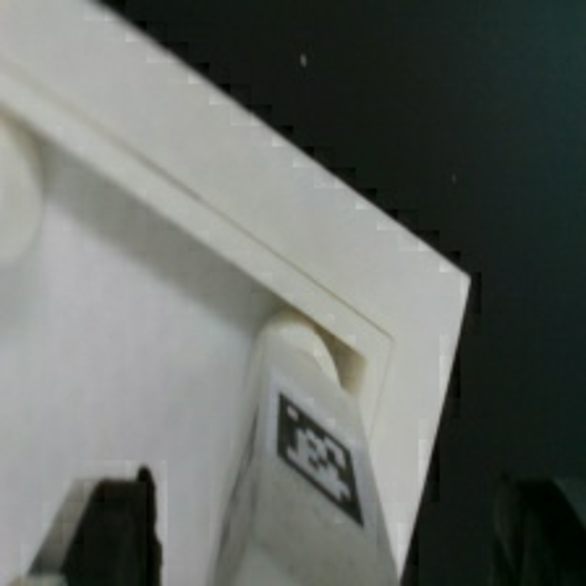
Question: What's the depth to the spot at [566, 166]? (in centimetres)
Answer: 17.0 cm

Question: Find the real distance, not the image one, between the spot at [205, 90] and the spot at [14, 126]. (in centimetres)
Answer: 6.2 cm

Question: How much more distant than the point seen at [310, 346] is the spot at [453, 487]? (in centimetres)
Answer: 3.7 cm

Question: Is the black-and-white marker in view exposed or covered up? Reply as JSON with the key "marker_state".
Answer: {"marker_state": "exposed"}

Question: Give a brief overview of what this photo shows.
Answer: A white panel with a raised rim lies on a dark surface. A white piece with a black-and-white square marker has its rounded end near the panel's inner corner, and part of another rounded white object shows at the left edge. Dark gripper parts are visible near the bottom.

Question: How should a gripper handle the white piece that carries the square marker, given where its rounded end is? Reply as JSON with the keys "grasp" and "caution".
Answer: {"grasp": "close the fingers on opposite sides of its body, away from the rounded end", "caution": "move slowly so it does not knock against the panel's raised rim"}

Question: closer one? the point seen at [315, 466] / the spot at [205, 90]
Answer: the point seen at [315, 466]

